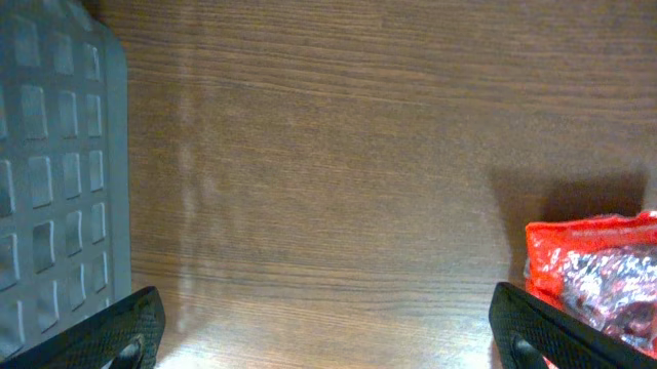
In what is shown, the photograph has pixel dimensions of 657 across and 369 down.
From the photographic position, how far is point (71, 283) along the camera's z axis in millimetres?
205

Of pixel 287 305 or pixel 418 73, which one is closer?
pixel 418 73

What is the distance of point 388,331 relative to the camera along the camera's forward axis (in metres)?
0.276

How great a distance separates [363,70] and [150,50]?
0.547 ft

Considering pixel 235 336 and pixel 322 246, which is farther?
pixel 235 336

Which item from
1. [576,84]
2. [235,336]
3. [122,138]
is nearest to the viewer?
[576,84]

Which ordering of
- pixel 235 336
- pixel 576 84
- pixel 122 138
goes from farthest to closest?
pixel 235 336 → pixel 122 138 → pixel 576 84

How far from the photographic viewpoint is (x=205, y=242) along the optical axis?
0.279 meters

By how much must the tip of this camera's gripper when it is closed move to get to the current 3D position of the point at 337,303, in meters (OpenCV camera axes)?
(0.007, 0.065, 0.181)

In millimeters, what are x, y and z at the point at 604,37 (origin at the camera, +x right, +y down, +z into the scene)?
(188, -102, 226)

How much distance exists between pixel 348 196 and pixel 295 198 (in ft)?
0.139

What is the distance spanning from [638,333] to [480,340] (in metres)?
0.100

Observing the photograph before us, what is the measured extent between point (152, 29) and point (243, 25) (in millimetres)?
73

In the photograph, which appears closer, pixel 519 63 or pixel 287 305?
pixel 519 63

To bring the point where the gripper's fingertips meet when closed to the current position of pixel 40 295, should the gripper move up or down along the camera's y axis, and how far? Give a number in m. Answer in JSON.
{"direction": "down", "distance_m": 0.027}

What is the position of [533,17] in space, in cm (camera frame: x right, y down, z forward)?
(14.1, -11.6, 22.9)

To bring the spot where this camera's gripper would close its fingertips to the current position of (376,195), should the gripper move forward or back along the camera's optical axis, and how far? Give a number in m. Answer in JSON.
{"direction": "forward", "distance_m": 0.164}

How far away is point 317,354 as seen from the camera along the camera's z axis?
285mm

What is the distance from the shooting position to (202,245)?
27.9 centimetres

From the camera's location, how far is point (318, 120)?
0.833 feet

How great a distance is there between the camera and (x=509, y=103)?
0.239m

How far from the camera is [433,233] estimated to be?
0.259m

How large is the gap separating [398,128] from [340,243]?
3.96 inches

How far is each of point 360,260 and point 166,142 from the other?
0.183 meters

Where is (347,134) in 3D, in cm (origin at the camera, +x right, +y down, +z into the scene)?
(1.3, -3.8, 25.4)

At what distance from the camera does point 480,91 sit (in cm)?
23.9

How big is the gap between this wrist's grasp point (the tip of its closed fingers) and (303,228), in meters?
0.175
